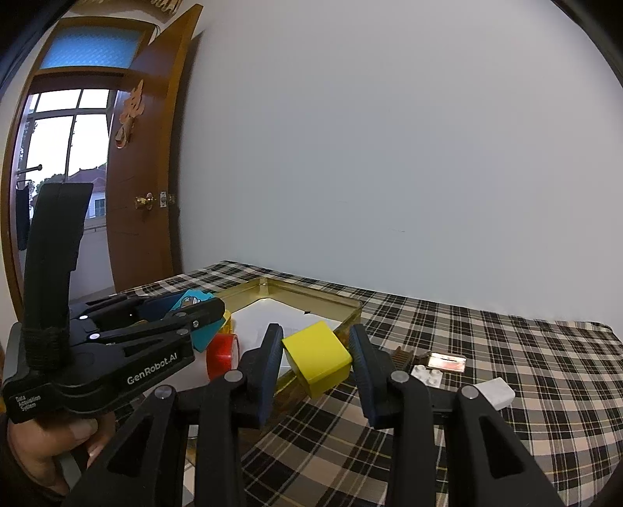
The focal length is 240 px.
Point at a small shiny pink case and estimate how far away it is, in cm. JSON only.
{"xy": [446, 362], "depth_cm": 18.7}
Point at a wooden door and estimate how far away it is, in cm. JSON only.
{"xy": [144, 187], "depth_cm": 67.8}
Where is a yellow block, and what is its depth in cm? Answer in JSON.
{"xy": [317, 361], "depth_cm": 9.8}
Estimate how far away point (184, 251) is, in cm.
84.6
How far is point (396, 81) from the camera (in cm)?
36.7
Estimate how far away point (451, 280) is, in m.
0.420
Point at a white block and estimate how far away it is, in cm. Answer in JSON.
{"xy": [497, 392], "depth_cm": 16.5}
